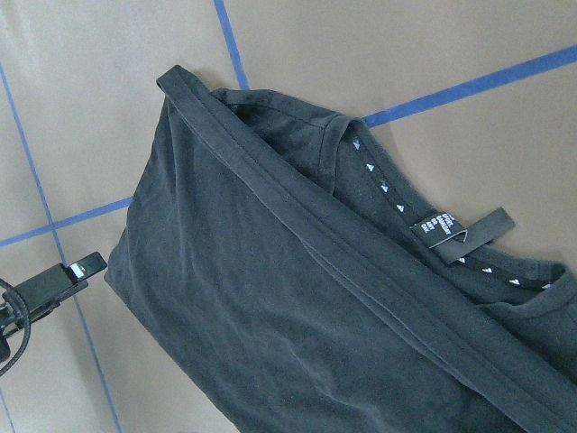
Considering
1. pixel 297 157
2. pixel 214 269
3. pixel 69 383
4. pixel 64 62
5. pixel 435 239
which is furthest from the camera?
pixel 69 383

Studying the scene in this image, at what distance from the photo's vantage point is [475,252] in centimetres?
30.7

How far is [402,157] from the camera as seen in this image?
0.324 m

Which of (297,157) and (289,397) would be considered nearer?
(297,157)

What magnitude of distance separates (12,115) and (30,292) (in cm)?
30.1

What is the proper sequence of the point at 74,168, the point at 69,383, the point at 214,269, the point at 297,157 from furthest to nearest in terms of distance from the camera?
the point at 69,383, the point at 74,168, the point at 214,269, the point at 297,157

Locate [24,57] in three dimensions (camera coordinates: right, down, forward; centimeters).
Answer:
(-35.1, -20.9, 55.0)

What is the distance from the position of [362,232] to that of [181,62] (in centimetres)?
24.7

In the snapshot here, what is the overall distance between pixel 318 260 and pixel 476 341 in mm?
137

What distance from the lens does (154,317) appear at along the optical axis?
524 millimetres

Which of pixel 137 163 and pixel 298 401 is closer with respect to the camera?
pixel 298 401

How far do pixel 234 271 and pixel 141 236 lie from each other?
0.139m

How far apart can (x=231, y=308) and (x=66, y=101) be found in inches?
13.18

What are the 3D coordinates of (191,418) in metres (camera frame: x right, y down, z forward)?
(-0.126, 0.261, 0.535)

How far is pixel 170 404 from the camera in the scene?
552 mm

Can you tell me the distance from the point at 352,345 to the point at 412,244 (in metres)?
0.115

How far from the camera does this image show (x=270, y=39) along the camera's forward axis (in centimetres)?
35.9

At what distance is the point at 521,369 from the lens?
0.299 meters

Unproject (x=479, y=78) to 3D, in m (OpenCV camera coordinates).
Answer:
(0.129, -0.094, 0.284)

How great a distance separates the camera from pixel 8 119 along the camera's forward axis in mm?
604

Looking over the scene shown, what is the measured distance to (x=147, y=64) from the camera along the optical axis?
0.439 meters

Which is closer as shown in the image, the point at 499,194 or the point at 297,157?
the point at 499,194

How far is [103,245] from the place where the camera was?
55.1cm
